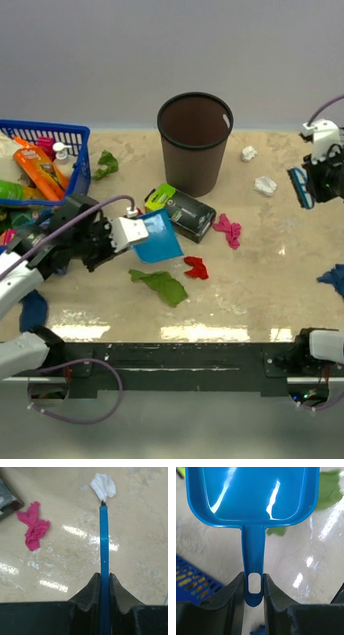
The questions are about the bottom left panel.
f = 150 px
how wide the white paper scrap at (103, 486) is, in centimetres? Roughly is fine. roughly 5 cm
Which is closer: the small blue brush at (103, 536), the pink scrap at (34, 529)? the small blue brush
